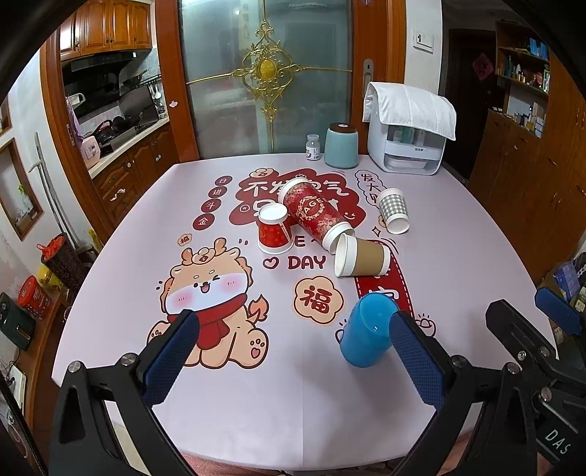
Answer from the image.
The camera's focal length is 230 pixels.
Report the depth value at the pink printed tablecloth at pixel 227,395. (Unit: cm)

25.2

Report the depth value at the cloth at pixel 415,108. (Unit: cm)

49.9

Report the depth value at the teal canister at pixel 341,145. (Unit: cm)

63.5

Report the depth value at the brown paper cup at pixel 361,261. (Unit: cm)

35.1

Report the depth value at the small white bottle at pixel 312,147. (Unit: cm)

70.8

